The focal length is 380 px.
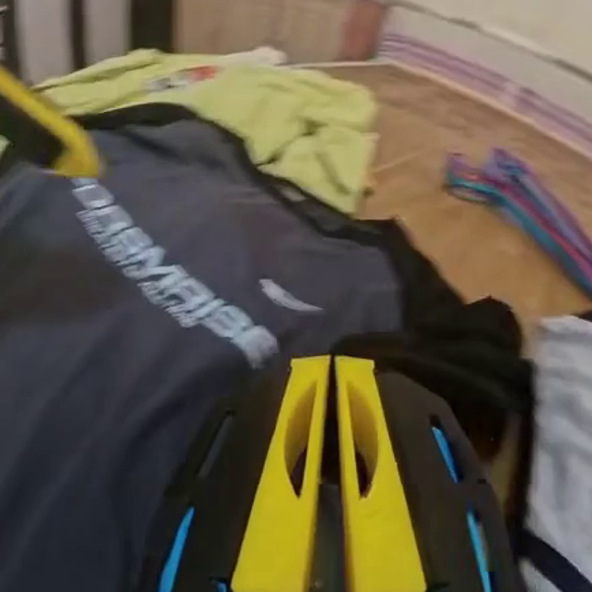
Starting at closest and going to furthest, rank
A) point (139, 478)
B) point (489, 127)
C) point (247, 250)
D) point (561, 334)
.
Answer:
point (139, 478), point (561, 334), point (247, 250), point (489, 127)

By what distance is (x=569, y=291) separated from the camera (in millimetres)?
523

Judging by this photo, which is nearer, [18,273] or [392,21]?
[18,273]

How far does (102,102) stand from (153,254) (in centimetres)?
42.3

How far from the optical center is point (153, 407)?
0.779 feet

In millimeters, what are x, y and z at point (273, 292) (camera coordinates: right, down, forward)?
(-21, -4, 351)

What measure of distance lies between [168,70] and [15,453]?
34.51 inches

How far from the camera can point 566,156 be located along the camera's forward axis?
138.2 centimetres

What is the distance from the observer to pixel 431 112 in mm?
1228

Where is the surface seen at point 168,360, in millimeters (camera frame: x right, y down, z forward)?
(-93, 45, 268)

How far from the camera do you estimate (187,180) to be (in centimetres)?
45.4

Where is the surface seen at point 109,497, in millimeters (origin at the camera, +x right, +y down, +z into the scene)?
(-113, 114, 192)

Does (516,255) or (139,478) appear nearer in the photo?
(139,478)

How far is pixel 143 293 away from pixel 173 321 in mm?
41

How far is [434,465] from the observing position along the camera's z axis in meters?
0.073

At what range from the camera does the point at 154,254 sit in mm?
351

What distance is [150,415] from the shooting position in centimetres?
23.4

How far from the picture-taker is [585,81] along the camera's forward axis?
1.444m

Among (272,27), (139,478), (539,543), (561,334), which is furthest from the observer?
(272,27)

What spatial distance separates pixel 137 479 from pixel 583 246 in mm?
764

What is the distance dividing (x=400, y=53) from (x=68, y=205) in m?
2.186

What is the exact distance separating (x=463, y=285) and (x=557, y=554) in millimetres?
364

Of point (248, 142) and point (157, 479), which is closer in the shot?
point (157, 479)
